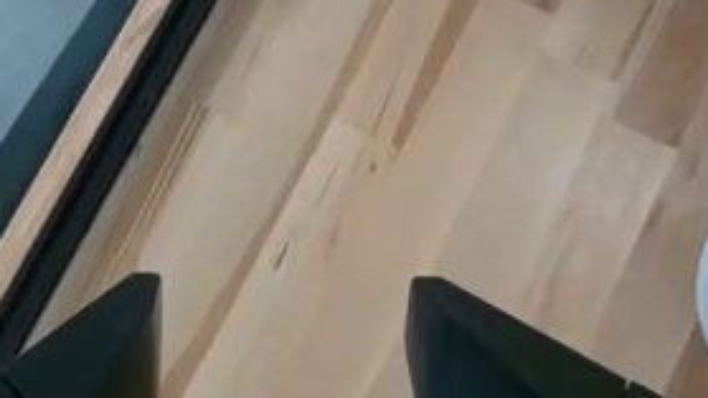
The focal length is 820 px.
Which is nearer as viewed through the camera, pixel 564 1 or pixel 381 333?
pixel 381 333

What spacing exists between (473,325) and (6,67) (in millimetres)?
1440

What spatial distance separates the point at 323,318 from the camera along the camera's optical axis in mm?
468

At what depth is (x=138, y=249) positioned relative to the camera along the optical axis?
0.47 metres

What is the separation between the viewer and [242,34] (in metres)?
0.50

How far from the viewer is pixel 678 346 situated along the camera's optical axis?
0.47 metres

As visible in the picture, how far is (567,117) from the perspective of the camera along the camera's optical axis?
1.621 feet

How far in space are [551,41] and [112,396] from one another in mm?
464

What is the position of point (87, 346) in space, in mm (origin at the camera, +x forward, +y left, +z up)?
(79, 27, -15)

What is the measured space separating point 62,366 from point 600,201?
0.44 m

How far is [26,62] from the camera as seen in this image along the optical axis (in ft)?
4.50

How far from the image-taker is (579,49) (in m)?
0.50

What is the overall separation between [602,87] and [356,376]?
0.22 metres

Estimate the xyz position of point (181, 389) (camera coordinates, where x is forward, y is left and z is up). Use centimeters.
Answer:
(45.8, 9.8, -10.7)

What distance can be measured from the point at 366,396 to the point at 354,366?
18 millimetres

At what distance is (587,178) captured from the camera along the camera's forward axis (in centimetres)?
48.8

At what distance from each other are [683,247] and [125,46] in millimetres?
338

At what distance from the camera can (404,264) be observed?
0.47 meters

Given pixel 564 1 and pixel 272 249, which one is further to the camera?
pixel 564 1

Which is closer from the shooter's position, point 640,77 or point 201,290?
point 201,290

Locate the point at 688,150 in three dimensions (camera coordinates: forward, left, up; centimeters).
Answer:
(49.3, -18.4, 2.8)
